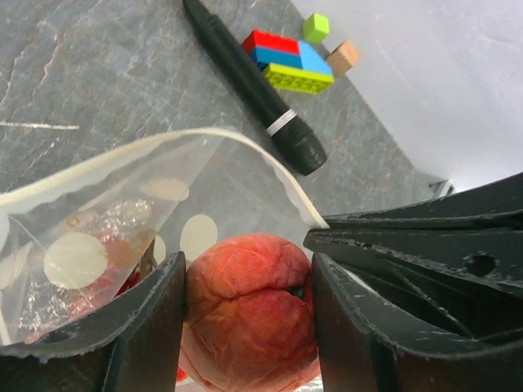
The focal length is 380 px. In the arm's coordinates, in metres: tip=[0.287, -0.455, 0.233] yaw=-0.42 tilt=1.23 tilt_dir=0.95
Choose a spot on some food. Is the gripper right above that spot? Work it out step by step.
Food: pixel (248, 350)
Where the gripper would land: (251, 261)
Error right in the picture ~ -0.010 m
Error up in the picture ~ -0.032 m
Picture right, in the arm's axes = (cos(yaw), sin(yaw)) = (cos(-0.42), sin(-0.42)) = (0.913, -0.408)
Picture up, in the arm's axes = (-sin(yaw), cos(yaw)) = (0.408, 0.913)
Move = error right * picture right + error up * picture up = -0.010 * (0.913, -0.408) + (-0.032) * (0.408, 0.913) = (-0.022, -0.025) m
Goal = tip + move = (0.287, -0.455) + (-0.022, -0.025) = (0.265, -0.480) m
Length of the move = sqrt((-0.022)**2 + (-0.025)**2) = 0.033 m
Lined up (within 0.02 m)? 0.033 >= 0.02, so no
